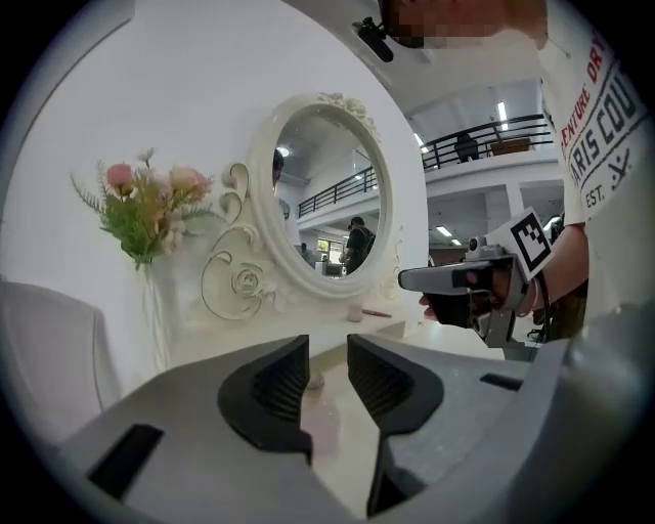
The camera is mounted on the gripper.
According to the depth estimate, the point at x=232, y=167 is 245 millimetres from the camera.
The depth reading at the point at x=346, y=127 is 476 millimetres.
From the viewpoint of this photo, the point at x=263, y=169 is 278 millimetres away.
